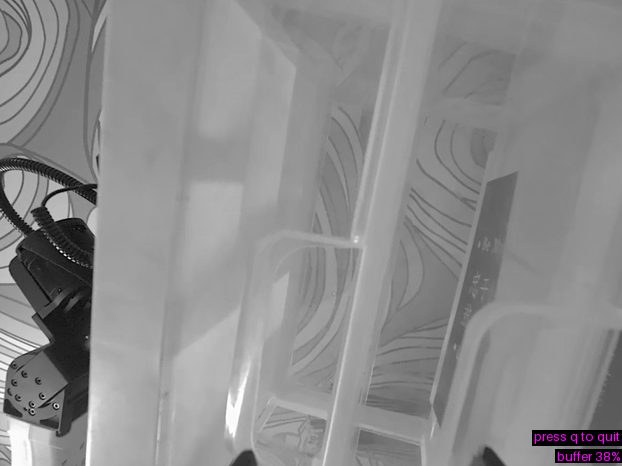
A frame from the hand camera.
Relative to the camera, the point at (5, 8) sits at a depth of 72.5 centimeters.
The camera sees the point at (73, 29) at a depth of 70.5 centimeters.
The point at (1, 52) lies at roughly 73.2 centimeters from the camera.
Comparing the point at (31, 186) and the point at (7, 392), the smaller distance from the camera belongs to the point at (7, 392).
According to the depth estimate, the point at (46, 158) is 73.1 centimeters from the camera.
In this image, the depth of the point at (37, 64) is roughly 72.1 centimeters.
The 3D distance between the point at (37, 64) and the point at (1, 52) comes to 6.4 centimeters.
